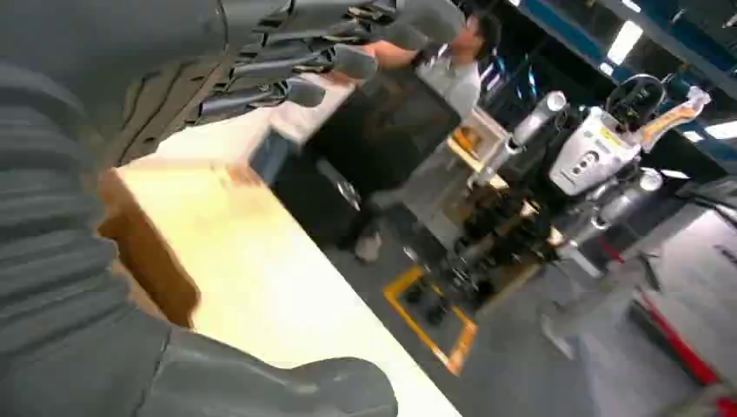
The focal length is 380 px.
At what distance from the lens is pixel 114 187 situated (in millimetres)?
276
